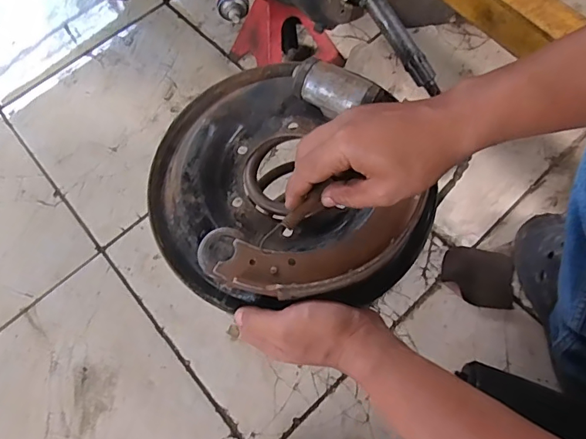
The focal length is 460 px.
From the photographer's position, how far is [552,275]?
24.66 inches

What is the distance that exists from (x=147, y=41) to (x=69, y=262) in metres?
0.478

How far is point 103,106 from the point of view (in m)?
0.876

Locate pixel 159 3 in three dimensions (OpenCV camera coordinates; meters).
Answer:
(-0.291, -0.471, 0.986)

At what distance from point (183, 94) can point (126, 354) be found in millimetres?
477

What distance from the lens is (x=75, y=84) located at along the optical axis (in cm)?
91.2

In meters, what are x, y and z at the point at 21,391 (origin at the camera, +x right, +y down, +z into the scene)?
(-0.391, 0.247, 0.684)

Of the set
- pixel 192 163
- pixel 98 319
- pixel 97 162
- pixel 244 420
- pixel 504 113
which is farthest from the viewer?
pixel 97 162

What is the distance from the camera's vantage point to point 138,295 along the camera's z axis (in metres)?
0.727

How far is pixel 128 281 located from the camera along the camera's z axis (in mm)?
738

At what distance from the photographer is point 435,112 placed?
30.7 cm

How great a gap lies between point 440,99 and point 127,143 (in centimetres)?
66.9

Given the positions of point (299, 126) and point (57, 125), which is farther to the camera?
point (57, 125)

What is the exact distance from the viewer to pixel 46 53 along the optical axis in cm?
96.0

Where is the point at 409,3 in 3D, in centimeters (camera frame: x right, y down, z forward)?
(24.3, -45.0, 93.5)

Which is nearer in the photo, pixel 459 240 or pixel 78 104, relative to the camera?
pixel 459 240

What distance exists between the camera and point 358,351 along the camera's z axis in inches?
13.20

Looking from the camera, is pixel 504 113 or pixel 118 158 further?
pixel 118 158

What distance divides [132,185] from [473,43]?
0.695 m

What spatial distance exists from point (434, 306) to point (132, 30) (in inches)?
31.72

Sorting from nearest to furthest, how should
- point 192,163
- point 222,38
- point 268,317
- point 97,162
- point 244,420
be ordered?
1. point 268,317
2. point 192,163
3. point 244,420
4. point 97,162
5. point 222,38

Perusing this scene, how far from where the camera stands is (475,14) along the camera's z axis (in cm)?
73.9

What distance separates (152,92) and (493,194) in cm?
64.4
